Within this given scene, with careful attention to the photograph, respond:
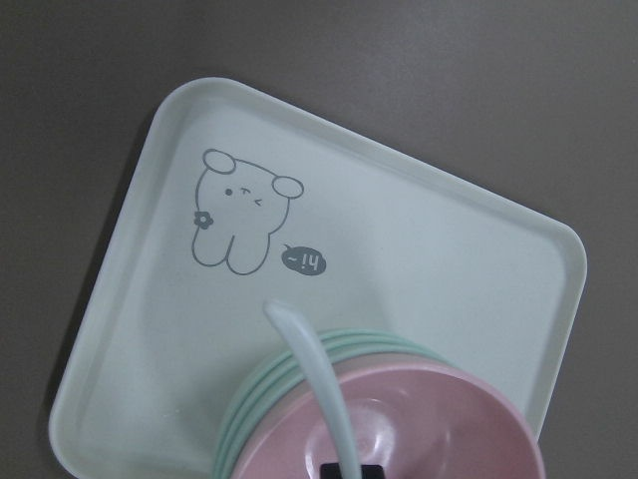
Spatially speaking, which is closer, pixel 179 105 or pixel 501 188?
pixel 179 105

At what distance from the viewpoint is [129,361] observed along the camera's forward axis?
0.808 feet

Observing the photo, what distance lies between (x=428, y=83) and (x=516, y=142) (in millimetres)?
79

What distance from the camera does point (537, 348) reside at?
33.8 cm

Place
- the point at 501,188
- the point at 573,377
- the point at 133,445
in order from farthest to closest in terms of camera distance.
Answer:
the point at 573,377
the point at 501,188
the point at 133,445

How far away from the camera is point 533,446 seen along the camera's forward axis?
0.694ft

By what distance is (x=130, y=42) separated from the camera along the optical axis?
0.791 feet

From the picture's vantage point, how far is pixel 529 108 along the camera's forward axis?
0.327m

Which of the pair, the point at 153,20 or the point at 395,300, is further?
the point at 395,300

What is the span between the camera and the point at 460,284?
12.31 inches

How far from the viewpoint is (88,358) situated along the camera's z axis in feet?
0.777

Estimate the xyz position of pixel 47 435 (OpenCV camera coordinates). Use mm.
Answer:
(-139, 99, 236)

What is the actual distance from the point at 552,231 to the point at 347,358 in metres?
0.208

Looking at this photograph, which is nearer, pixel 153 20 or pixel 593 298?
pixel 153 20

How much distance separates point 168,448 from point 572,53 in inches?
14.82

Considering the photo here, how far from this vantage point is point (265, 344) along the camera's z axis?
27.0 cm

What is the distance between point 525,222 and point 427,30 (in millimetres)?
146

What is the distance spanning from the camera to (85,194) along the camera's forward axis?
0.778 ft

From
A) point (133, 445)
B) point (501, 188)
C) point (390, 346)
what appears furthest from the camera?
point (501, 188)

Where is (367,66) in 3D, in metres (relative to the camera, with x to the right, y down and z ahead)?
(0.029, -0.108, 0.285)

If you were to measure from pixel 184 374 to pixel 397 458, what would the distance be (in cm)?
12.8

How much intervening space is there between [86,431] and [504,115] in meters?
0.321

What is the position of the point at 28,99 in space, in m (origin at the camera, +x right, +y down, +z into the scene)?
(-0.143, -0.070, 0.227)
